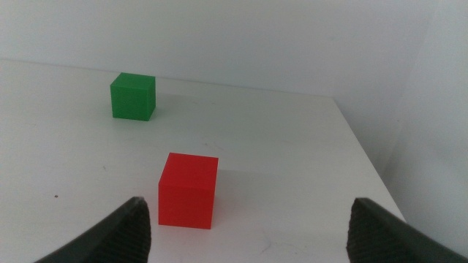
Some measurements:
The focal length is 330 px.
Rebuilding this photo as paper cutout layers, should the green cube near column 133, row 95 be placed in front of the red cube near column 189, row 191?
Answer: no
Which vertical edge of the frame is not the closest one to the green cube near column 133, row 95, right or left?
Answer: right
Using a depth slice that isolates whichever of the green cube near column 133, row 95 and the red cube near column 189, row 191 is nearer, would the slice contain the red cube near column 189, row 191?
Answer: yes
